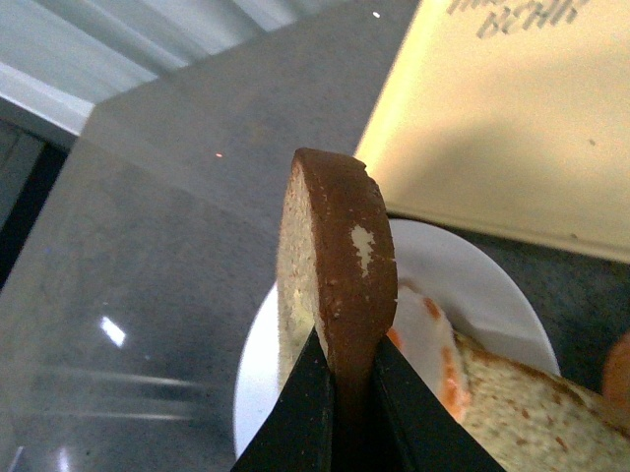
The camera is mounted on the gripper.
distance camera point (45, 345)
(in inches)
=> 23.8 inches
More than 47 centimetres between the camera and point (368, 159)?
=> no
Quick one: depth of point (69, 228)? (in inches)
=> 29.2 inches
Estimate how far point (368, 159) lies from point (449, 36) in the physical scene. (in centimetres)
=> 11.5 centimetres
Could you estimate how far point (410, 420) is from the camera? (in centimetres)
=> 6.6 centimetres
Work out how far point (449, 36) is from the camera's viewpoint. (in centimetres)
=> 29.9 centimetres
